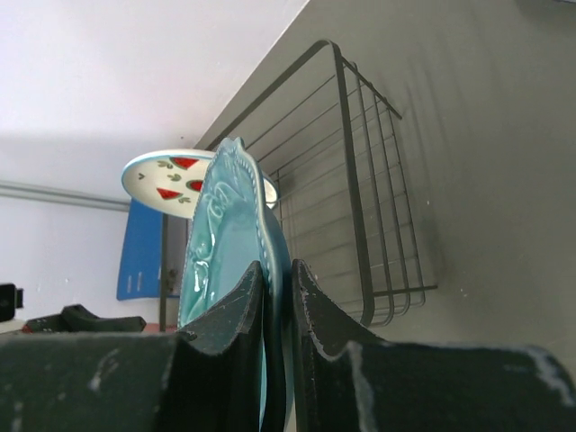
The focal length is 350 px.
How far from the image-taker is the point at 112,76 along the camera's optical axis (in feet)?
1.995

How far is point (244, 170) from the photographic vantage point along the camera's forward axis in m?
0.175

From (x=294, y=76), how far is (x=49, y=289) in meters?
0.761

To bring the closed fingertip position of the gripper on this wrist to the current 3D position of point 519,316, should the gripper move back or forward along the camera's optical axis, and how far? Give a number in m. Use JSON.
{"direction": "forward", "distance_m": 0.111}

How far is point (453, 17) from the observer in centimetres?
33.4

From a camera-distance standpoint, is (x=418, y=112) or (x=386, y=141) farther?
(x=386, y=141)

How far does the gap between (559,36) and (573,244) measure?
6.15 inches

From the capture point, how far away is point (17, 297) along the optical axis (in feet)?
1.312

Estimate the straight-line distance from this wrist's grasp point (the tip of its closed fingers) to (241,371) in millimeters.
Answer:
85

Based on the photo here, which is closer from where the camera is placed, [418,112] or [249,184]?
[249,184]

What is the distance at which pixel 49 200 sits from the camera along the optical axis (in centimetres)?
89.3

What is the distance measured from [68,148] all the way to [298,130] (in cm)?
56.3

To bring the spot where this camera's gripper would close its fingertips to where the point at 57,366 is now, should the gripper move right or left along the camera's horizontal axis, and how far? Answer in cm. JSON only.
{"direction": "left", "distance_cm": 1.8}

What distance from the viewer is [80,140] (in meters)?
0.751

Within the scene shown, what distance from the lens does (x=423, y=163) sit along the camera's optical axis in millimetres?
340

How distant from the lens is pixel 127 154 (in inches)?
32.07

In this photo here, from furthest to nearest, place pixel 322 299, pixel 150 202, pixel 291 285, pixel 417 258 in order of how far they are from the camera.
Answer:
pixel 150 202 > pixel 417 258 > pixel 291 285 > pixel 322 299

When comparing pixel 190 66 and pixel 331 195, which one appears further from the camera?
pixel 190 66

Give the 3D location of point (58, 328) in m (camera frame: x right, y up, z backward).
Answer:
(-0.257, -0.123, -0.390)

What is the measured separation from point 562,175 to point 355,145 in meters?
0.209

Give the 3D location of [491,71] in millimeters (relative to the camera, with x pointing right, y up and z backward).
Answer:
(174, 126, -298)

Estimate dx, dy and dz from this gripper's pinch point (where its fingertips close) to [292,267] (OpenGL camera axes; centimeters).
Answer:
(0.6, 0.2, 1.7)

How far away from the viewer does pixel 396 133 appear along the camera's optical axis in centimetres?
36.9

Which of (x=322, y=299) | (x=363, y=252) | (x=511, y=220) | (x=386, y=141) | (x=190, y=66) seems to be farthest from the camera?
(x=190, y=66)

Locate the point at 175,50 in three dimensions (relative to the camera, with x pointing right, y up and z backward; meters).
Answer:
(-0.185, 0.278, -0.577)

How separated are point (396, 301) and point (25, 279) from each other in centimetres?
86.0

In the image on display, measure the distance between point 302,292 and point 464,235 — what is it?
0.801 feet
